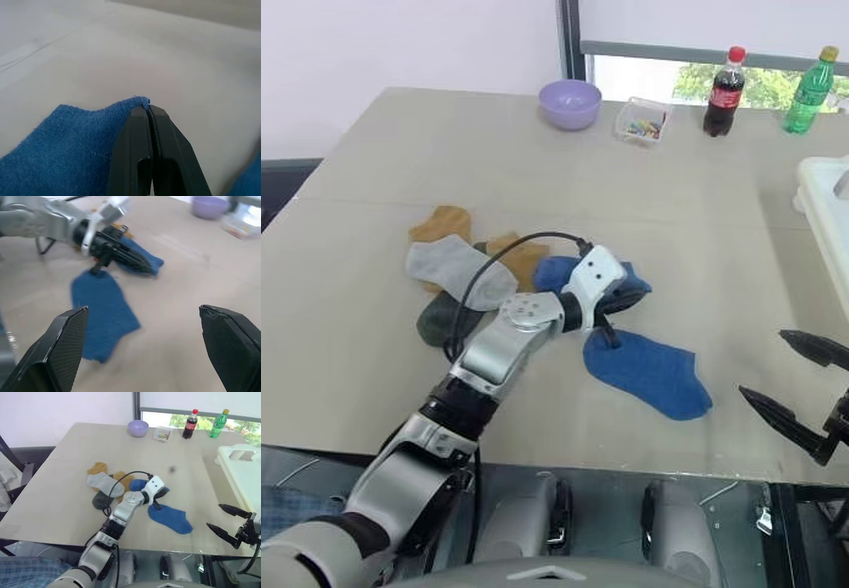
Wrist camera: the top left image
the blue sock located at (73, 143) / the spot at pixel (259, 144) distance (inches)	4.6
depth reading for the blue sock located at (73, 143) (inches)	3.9
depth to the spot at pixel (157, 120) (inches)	2.9
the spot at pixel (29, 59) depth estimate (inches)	6.5
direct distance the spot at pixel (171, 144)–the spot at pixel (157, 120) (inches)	0.6
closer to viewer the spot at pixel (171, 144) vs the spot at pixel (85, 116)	spot at pixel (171, 144)
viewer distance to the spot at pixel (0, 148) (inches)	3.7
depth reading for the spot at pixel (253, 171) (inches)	3.5
